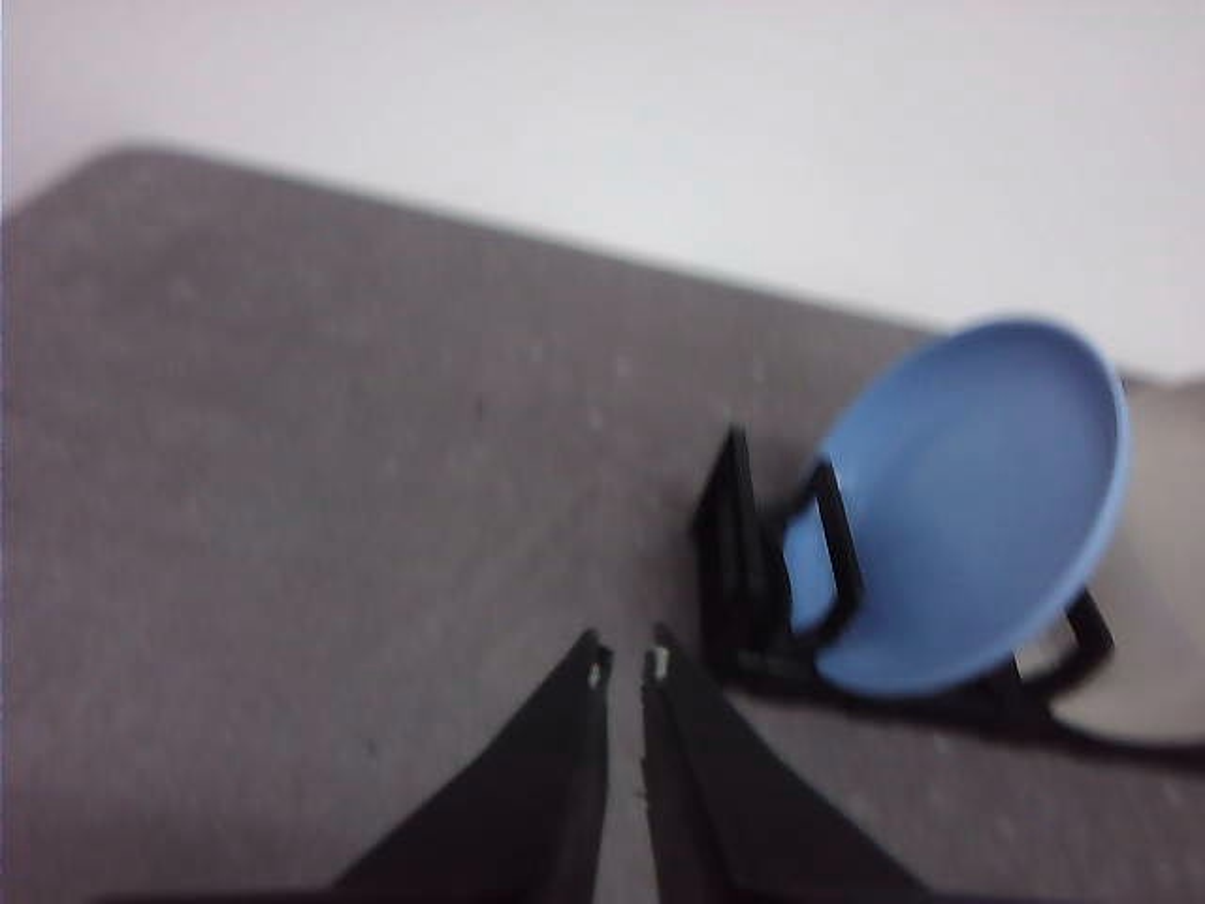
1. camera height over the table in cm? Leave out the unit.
33
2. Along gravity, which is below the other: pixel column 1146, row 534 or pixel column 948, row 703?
pixel column 948, row 703
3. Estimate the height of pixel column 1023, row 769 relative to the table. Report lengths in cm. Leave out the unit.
0
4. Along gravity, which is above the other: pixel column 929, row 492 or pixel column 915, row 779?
pixel column 929, row 492
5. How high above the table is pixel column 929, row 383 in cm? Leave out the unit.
12
